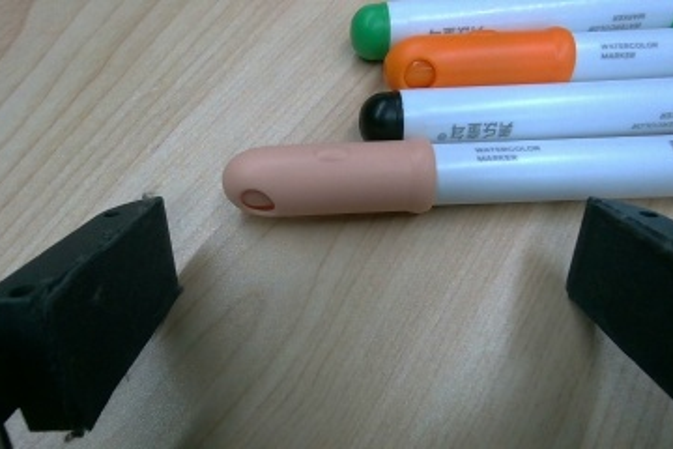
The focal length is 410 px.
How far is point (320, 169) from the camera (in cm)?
8.8
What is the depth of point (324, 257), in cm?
9.7
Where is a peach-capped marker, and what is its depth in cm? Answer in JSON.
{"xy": [400, 174], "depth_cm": 8.8}
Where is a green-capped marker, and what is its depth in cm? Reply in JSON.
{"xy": [371, 28], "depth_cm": 10.9}
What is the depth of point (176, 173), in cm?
10.5
